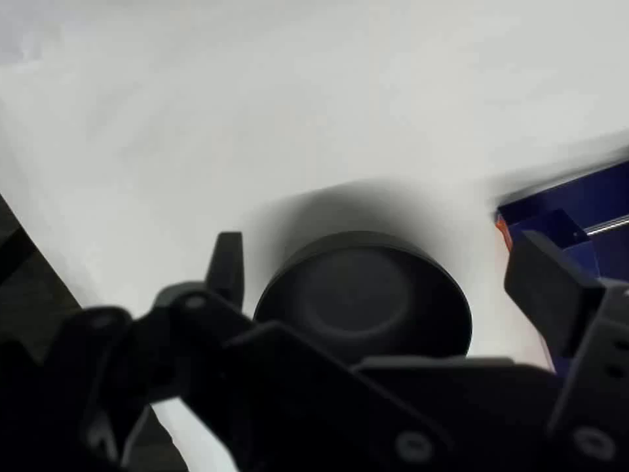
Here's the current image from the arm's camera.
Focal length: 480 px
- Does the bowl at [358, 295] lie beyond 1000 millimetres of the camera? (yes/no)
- no
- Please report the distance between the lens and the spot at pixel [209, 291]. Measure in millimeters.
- Somewhere near 113 millimetres.
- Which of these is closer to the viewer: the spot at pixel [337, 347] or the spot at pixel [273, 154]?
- The spot at pixel [273, 154] is the nearer one.
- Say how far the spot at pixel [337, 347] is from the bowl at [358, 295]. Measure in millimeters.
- Best guess: 53 millimetres.
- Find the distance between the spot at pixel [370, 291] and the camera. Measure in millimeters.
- 412 millimetres or so.
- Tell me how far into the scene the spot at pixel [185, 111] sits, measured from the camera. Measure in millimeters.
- Approximately 358 millimetres.
